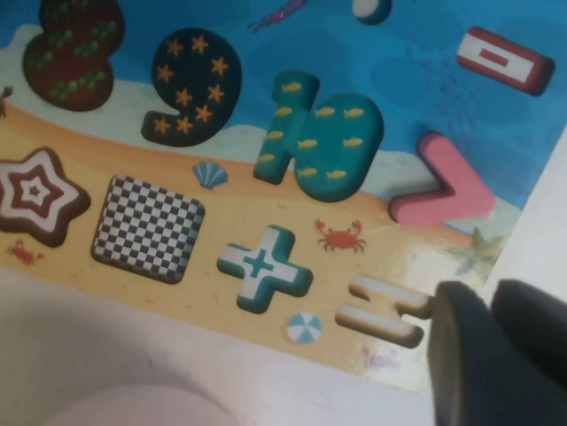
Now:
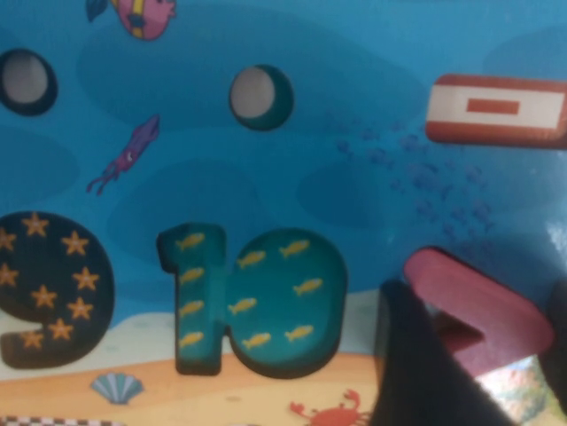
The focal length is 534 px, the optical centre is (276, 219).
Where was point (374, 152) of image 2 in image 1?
[424, 60]
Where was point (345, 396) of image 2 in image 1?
[352, 224]
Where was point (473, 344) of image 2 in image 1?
[447, 197]
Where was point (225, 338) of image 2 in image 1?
[292, 159]
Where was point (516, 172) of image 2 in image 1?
[497, 98]
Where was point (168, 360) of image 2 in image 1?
[251, 164]
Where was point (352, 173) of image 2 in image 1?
[408, 69]
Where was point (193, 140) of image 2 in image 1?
[324, 17]
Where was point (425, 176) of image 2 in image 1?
[448, 84]
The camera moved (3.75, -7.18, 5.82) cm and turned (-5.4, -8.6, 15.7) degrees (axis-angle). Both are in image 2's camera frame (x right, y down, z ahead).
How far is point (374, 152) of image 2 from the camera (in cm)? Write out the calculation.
Same point in image 1: (424, 60)
Lens distortion: small
Corrected for the turn = (424, 60) rotated by (5.4, 8.6, -15.7) degrees = (460, -55)
Parallax in y = -55 - 152 = -207 px
Pixels from centre = -55 - 219 = -274 px
Depth = (focal length · move down - pixels from centre · move ahead) / parallax = (534 · (-7.18) - (-274) · 5.82) / (-207) = (-3834.12 - (-1594.68)) / (-207) = -2239.44 / (-207) = 10.8 cm
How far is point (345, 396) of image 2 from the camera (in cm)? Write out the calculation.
Same point in image 1: (352, 224)
Lens distortion: small
Corrected for the turn = (352, 224) rotated by (5.4, 8.6, -15.7) degrees = (427, 141)
Parallax in y = 141 - 396 = -255 px
Pixels from centre = 141 - 219 = -78 px
Depth = (focal length · move down - pixels from centre · move ahead) / parallax = (534 · (-7.18) - (-78) · 5.82) / (-255) = (-3834.12 - (-453.96)) / (-255) = -3380.16 / (-255) = 13.3 cm
